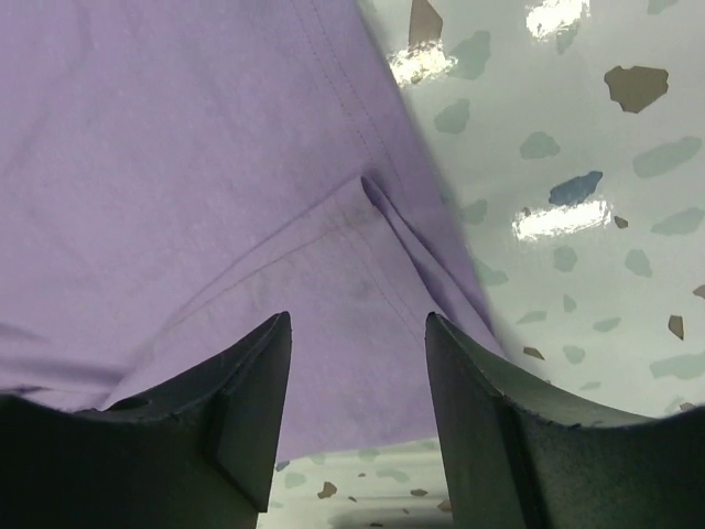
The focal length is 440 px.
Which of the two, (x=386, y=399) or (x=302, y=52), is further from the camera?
(x=386, y=399)

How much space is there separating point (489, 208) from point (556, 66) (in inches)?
2.17

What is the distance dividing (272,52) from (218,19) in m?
0.024

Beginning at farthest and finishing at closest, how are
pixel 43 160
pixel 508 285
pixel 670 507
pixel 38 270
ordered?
pixel 38 270 → pixel 43 160 → pixel 508 285 → pixel 670 507

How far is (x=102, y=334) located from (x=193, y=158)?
137 millimetres

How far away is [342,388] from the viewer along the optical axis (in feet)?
0.761

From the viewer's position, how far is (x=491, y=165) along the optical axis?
0.167 m

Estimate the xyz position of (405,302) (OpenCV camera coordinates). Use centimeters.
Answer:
(2.1, 1.4, 20.0)

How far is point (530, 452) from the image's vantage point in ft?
0.192

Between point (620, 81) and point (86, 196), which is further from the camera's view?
point (86, 196)

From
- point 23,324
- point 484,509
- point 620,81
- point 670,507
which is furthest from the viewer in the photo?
point 23,324

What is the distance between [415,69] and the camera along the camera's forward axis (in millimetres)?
158

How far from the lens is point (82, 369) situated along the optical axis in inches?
11.03

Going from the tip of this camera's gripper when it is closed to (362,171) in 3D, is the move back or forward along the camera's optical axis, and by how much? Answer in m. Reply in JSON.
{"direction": "forward", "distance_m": 0.030}

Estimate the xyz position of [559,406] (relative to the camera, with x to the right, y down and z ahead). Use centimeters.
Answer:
(3.3, 2.3, 7.2)

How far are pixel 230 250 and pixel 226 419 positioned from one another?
0.473 feet

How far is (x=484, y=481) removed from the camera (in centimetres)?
8.0

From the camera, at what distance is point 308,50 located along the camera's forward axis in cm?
16.4

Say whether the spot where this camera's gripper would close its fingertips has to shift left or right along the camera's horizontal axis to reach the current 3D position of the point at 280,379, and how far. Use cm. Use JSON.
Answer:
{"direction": "left", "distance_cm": 2.2}

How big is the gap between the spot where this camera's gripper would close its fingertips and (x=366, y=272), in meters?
0.052

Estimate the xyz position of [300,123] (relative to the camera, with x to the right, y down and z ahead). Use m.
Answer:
(-0.025, -0.060, 0.177)

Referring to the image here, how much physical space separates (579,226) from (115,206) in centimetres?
21.6

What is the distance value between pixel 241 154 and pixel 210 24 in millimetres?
51

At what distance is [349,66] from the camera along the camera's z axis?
0.163m

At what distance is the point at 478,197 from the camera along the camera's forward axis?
17.4cm

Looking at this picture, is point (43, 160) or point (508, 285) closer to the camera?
point (508, 285)

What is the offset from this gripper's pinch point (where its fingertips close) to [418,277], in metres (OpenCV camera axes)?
(0.027, -0.015, 0.045)
